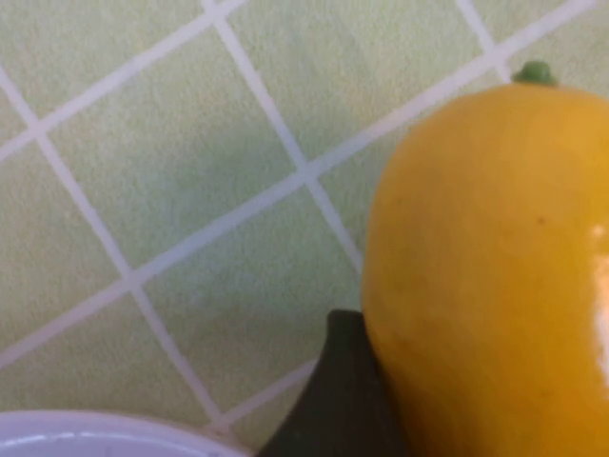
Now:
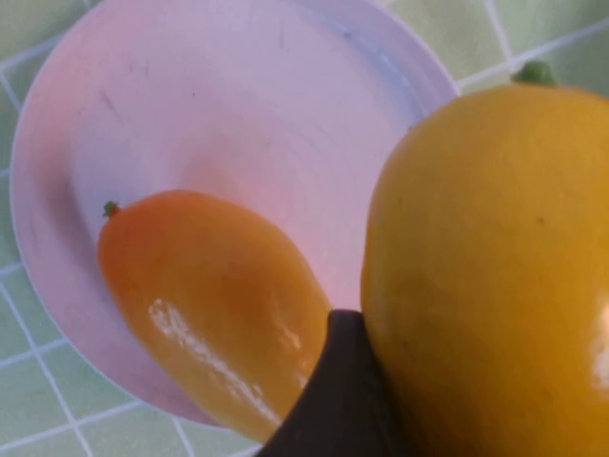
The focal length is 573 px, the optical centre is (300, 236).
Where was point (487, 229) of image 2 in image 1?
moved
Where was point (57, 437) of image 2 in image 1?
out of view
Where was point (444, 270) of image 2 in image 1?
moved
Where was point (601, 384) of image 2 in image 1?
moved
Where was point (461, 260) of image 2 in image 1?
moved
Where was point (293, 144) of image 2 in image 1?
out of view
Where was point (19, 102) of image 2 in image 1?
out of view
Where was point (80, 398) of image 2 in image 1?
out of view
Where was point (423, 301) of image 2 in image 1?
moved
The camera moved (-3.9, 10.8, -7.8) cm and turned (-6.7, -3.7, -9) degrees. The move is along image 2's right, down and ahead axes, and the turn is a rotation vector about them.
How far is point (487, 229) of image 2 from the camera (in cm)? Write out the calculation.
Match in image 1: it moved, so can't triangulate
Depth ~ 7.9 cm
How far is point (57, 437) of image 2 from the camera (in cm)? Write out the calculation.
Match in image 1: out of view, so can't triangulate
Depth ~ 28.1 cm
